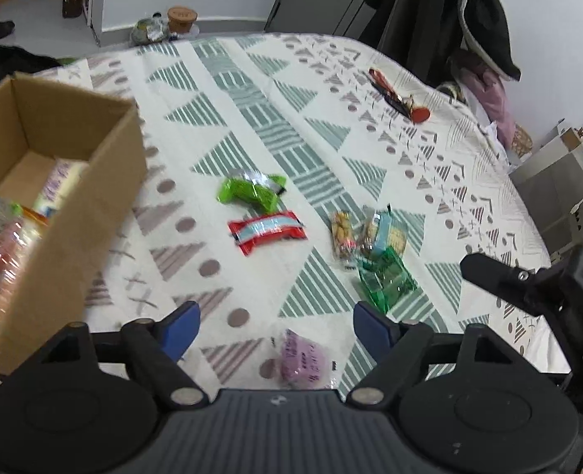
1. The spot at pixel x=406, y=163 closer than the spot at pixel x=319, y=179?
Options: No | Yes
No
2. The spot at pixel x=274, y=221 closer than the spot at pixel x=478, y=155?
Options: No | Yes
Yes
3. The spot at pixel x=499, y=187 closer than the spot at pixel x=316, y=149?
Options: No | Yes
No
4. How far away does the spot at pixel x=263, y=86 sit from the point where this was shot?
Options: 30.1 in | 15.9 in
15.9 in
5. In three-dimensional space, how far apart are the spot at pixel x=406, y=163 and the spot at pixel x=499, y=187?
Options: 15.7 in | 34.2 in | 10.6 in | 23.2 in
10.6 in
